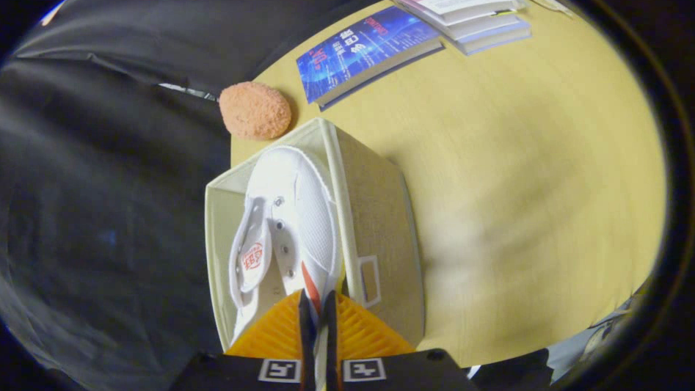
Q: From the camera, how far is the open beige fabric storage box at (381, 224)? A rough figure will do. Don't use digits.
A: Twenty centimetres.
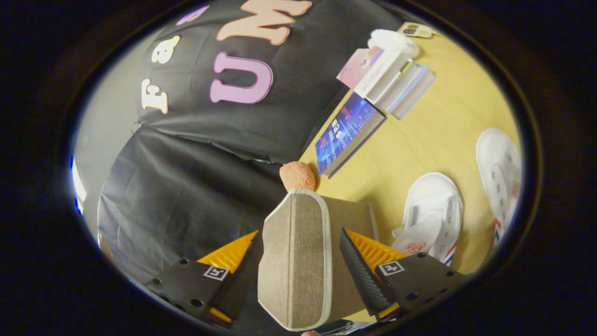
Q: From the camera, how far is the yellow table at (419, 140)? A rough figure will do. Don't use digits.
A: Twenty-one centimetres.
